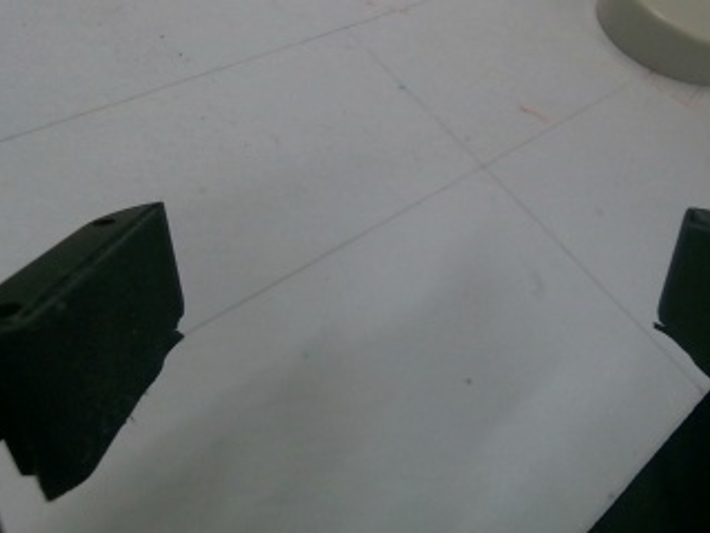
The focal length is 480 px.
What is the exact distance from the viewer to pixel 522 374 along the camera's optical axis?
0.141m

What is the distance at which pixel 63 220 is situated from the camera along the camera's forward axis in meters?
0.153

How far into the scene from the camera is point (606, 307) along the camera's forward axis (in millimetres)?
156

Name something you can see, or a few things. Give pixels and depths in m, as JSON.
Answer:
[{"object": "lid", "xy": [688, 36], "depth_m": 0.210}]

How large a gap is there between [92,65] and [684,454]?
9.48 inches

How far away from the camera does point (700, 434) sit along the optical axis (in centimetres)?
13.8

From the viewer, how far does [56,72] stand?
0.184m

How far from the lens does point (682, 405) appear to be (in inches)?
5.53

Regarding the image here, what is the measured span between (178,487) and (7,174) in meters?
0.113

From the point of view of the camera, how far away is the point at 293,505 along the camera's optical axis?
0.119 m

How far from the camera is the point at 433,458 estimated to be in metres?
0.127

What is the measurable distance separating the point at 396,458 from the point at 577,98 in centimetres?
17.5

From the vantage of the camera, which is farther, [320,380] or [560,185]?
[560,185]

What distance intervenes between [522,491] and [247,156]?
0.449 feet

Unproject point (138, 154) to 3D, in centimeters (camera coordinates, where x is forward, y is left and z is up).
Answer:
(16.9, 7.3, 3.8)

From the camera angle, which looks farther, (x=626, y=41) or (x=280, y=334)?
(x=626, y=41)

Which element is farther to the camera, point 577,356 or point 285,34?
point 285,34

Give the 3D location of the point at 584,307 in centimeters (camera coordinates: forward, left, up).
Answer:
(15.5, -7.7, -1.4)
